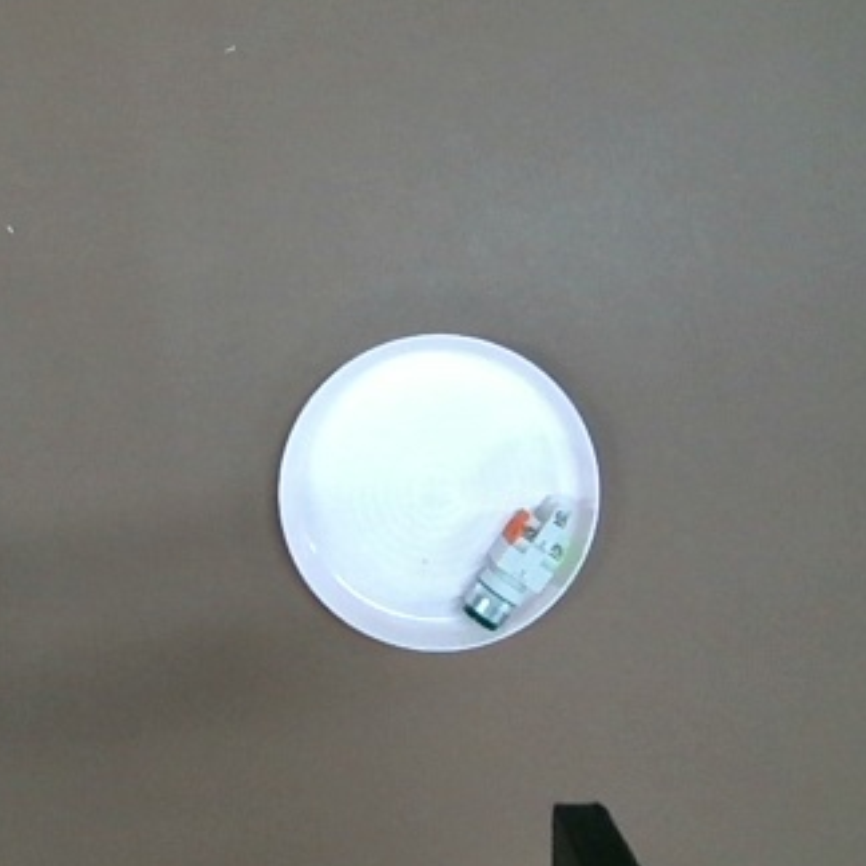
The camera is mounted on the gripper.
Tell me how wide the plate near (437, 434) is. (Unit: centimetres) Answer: I'd put it at 18.3 centimetres.
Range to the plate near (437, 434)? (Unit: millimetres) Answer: About 609 millimetres from the camera.
